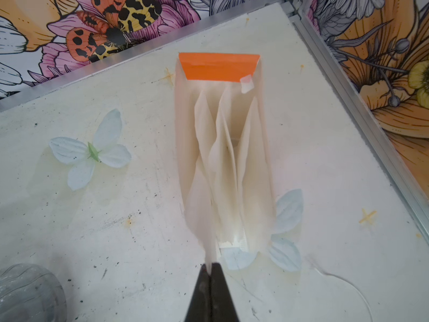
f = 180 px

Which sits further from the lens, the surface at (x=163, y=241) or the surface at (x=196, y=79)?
surface at (x=163, y=241)
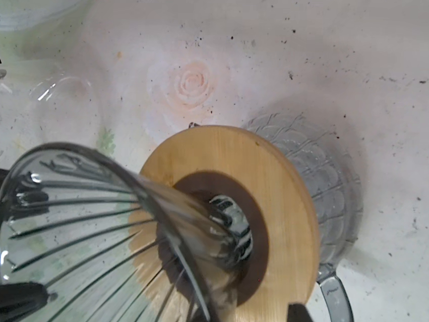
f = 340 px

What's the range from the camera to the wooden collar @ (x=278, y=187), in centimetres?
14.4
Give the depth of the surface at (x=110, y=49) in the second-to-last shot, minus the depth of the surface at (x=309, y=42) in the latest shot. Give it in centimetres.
6.5
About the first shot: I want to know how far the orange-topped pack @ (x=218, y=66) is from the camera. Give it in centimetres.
11.9
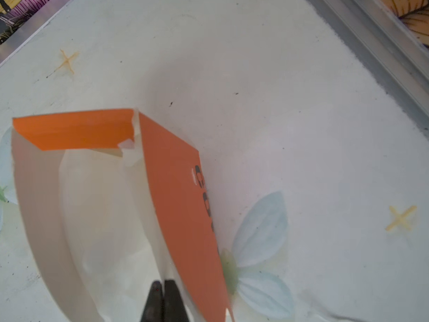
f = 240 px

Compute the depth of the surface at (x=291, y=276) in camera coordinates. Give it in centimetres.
19.5
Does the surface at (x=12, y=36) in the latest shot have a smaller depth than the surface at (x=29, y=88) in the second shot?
yes
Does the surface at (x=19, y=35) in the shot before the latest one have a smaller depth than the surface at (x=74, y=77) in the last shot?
no
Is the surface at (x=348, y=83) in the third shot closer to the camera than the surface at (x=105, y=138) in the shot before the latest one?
yes
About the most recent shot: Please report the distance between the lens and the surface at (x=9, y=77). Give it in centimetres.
21.7
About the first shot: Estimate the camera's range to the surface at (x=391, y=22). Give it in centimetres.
23.9
